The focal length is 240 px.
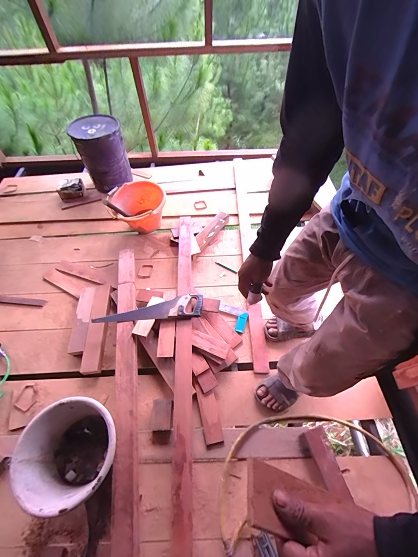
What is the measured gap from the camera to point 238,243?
1415 millimetres

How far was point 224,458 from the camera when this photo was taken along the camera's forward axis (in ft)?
2.75

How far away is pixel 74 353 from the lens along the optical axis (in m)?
1.05

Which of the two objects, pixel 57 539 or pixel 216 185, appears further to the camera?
pixel 216 185

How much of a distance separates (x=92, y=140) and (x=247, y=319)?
4.543ft

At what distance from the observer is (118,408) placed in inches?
33.85

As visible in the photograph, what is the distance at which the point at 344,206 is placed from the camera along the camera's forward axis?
0.48 m

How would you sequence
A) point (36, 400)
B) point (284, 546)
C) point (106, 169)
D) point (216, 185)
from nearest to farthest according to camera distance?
1. point (284, 546)
2. point (36, 400)
3. point (106, 169)
4. point (216, 185)

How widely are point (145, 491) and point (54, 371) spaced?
59.6cm

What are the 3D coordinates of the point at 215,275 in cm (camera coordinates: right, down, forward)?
(3.5, -1.4, 129.7)

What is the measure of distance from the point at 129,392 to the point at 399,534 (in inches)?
33.05

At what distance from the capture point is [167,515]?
2.647 ft

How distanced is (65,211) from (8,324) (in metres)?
0.77

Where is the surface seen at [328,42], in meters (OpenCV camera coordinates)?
(0.116, -0.228, 0.235)

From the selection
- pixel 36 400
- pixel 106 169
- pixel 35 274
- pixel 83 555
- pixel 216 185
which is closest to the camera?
pixel 83 555

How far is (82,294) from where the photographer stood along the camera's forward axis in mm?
1193

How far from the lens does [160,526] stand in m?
0.78

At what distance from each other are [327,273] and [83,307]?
1064mm

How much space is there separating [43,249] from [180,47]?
1439mm

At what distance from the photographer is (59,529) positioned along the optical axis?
0.77 m

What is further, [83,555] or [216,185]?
[216,185]

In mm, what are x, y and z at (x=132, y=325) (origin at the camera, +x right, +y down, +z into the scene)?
(-329, 199, 1038)

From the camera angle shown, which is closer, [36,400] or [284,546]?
[284,546]
